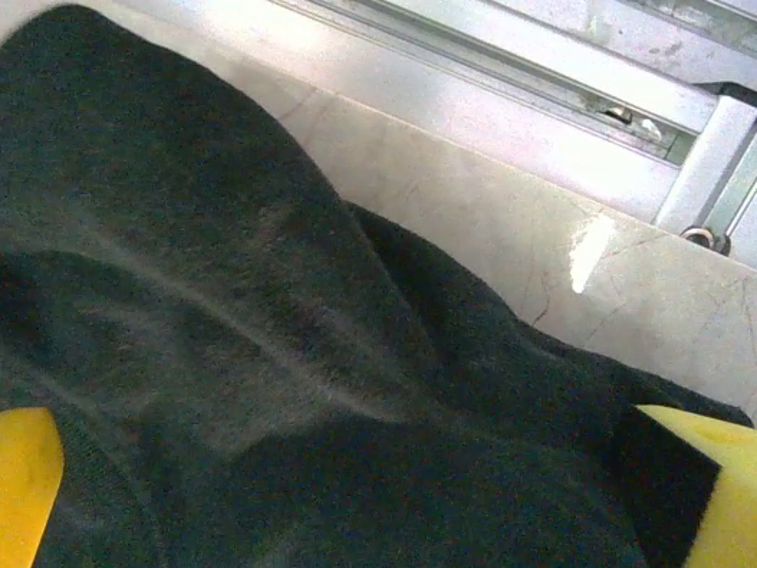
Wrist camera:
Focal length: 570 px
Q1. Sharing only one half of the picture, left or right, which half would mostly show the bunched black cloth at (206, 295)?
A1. left

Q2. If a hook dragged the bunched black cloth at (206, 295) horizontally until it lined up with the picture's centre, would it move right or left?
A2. right

